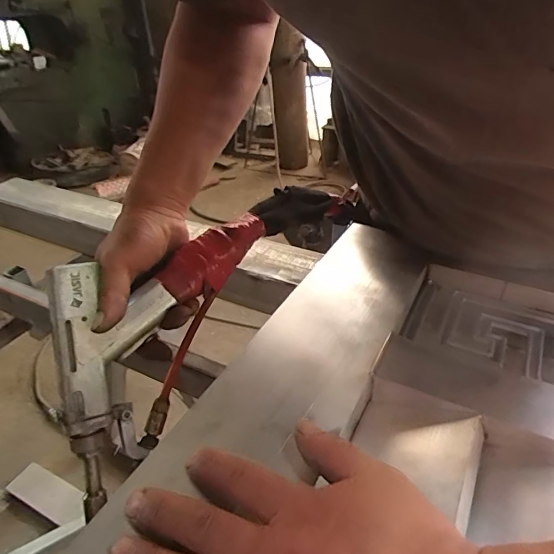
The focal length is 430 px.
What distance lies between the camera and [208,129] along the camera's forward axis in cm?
42.2

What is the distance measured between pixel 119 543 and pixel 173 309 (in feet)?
0.672

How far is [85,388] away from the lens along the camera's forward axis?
350 millimetres

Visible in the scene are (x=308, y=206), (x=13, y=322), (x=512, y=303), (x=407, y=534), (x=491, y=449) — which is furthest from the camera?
(x=13, y=322)

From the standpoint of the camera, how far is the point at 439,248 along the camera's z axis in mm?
405

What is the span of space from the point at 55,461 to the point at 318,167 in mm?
2223

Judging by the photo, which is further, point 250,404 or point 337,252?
point 337,252

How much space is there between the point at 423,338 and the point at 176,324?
0.730 ft

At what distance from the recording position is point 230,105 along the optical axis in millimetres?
429

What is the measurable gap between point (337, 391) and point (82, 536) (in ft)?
0.560

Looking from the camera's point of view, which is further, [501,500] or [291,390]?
[291,390]

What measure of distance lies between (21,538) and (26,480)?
129 mm

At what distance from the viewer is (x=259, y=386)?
323 mm

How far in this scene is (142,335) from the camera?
38.3cm

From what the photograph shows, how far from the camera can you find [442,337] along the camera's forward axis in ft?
1.268

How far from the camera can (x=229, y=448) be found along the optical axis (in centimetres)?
27.1

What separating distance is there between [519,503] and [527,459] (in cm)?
3.2

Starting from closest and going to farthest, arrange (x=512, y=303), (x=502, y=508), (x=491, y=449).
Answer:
(x=502, y=508)
(x=491, y=449)
(x=512, y=303)

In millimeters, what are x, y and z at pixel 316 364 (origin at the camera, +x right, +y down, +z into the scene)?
(30, 66, 336)

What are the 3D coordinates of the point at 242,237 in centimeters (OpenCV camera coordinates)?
(-3.5, -4.0, 43.4)

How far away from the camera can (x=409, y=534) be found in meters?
0.192

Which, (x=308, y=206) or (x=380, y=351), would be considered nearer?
(x=380, y=351)

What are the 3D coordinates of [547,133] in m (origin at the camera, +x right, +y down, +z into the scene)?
(0.134, -0.072, 0.209)
